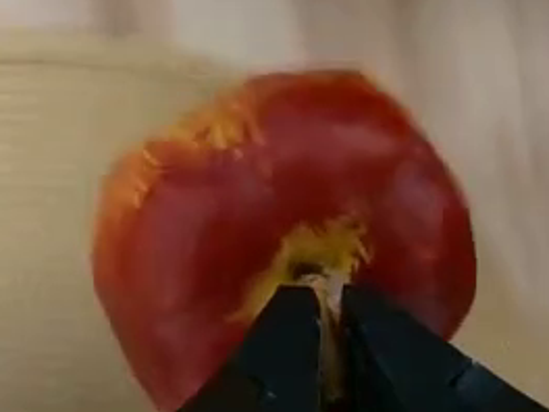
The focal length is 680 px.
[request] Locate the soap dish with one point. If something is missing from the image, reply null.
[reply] null
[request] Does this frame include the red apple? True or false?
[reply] true
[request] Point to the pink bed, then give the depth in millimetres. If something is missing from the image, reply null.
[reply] null
